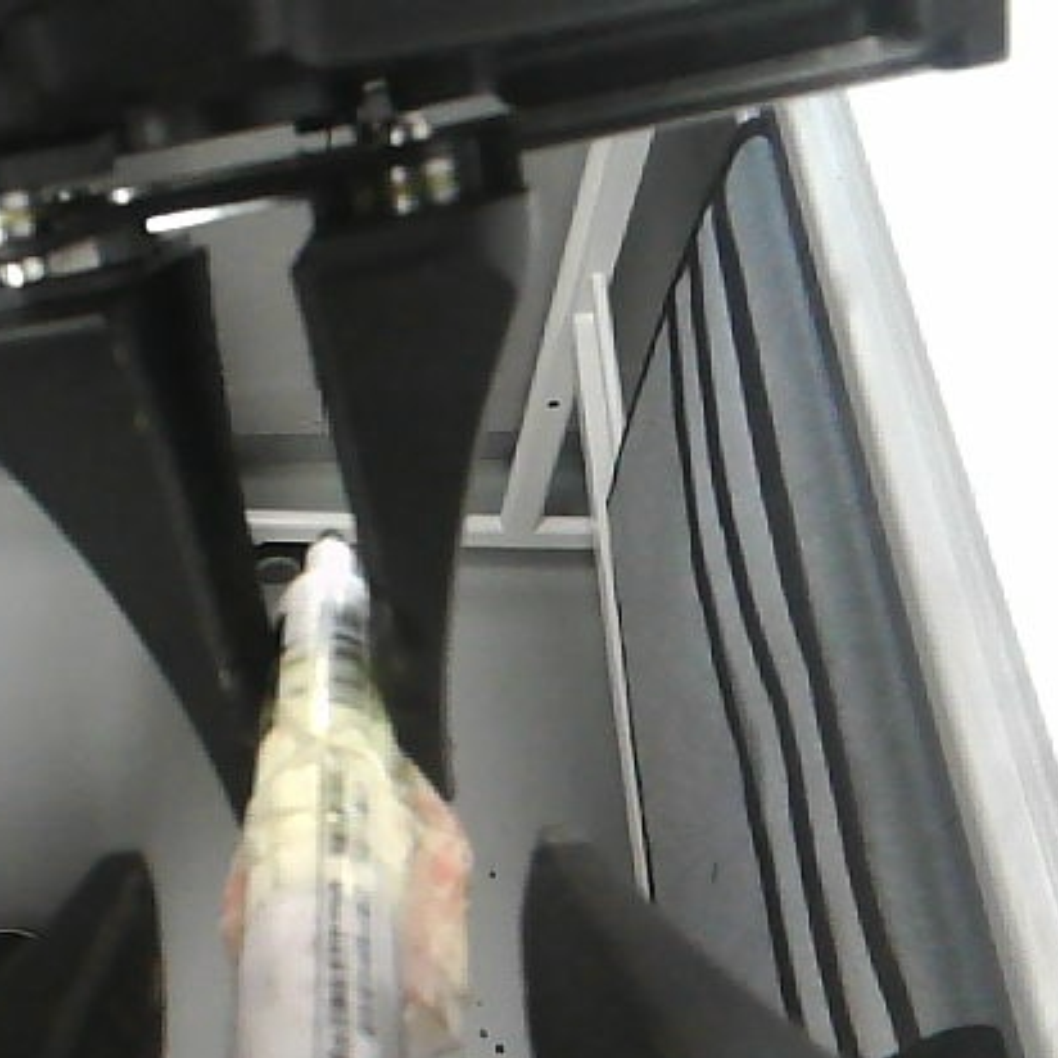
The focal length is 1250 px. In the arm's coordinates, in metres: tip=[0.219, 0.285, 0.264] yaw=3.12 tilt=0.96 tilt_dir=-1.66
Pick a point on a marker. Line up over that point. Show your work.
Marker: pixel (337, 876)
Going straight down, the gripper lands at: (354, 931)
Error right in the picture ≈ -0.003 m
Error up in the picture ≈ 0.000 m
Picture right, in the arm's axes = (cos(yaw), sin(yaw)) = (cos(3.12), sin(3.12)) = (-1.000, 0.022)
Picture up, in the arm's axes = (-sin(yaw), cos(yaw)) = (-0.022, -1.000)
Move = error right × picture right + error up × picture up = -0.003 × (-1.000, 0.022) + 0.000 × (-0.022, -1.000) = (0.003, 0.000) m
Goal = tip + move = (0.219, 0.285) + (0.003, 0.000) = (0.222, 0.285) m
Length of the move = √(0.003² + 0.000²) = 0.003 m
Lined up to begin with (within 0.02 m)? 0.003 < 0.02, so yes
